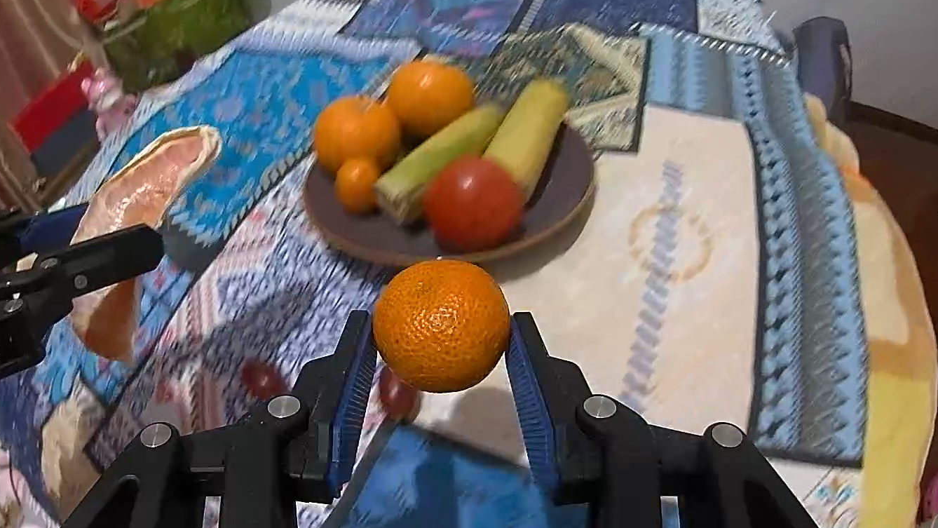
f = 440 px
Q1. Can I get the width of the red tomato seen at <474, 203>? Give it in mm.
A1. Maybe 48 millimetres.

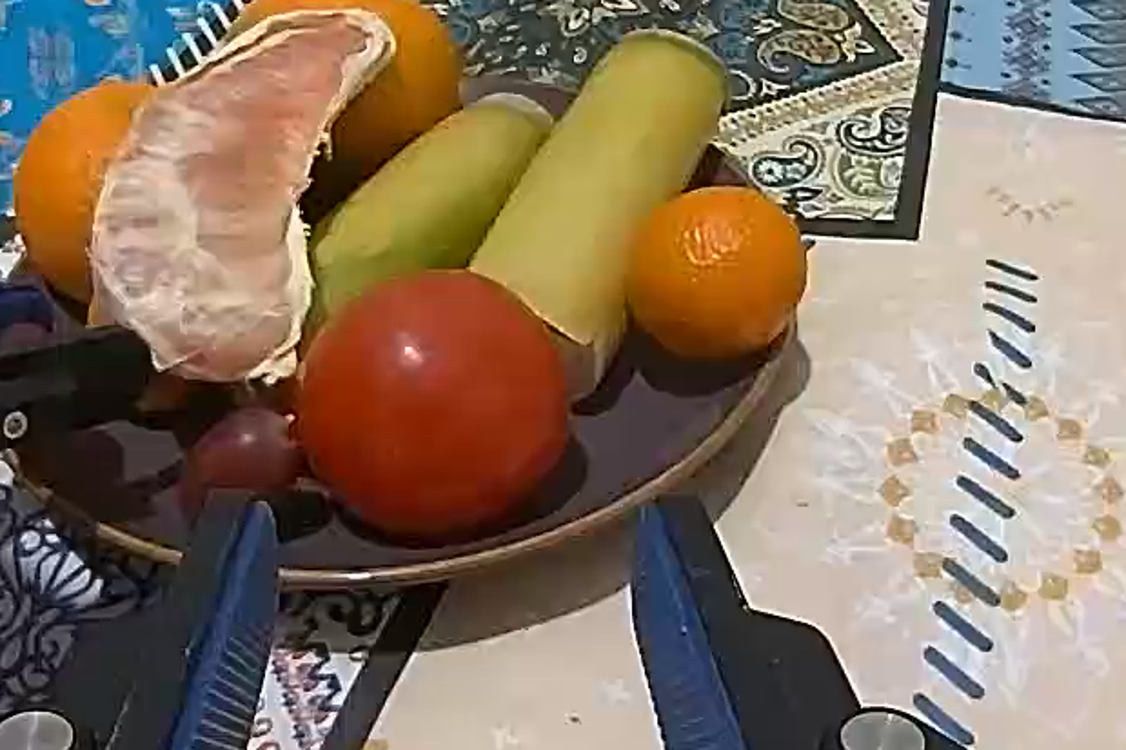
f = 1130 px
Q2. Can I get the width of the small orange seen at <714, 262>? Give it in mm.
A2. Maybe 36 millimetres.

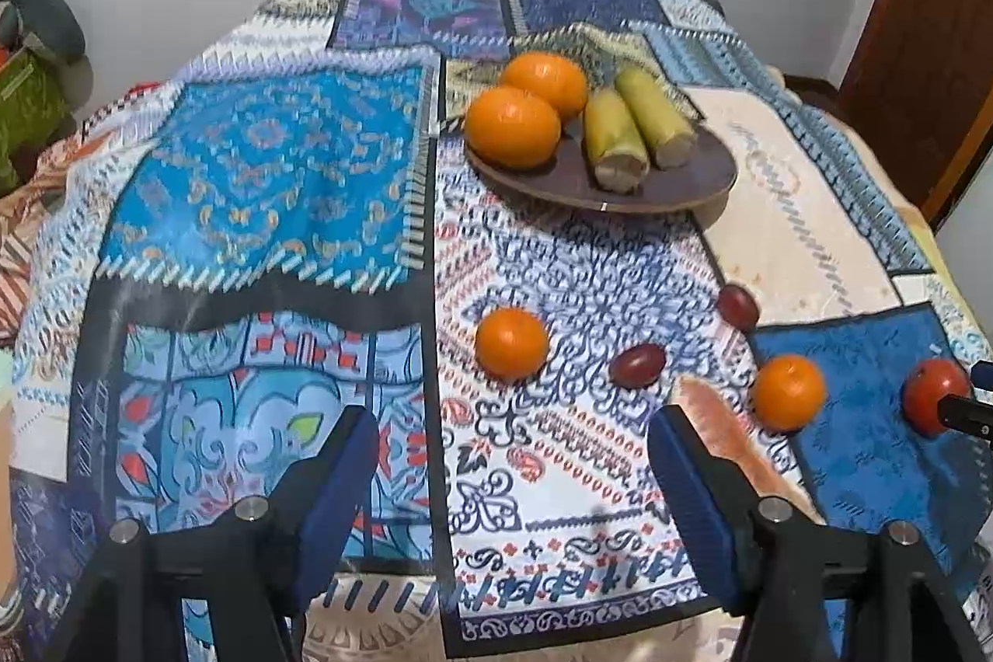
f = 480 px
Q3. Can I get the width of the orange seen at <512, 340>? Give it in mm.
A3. Maybe 33 millimetres.

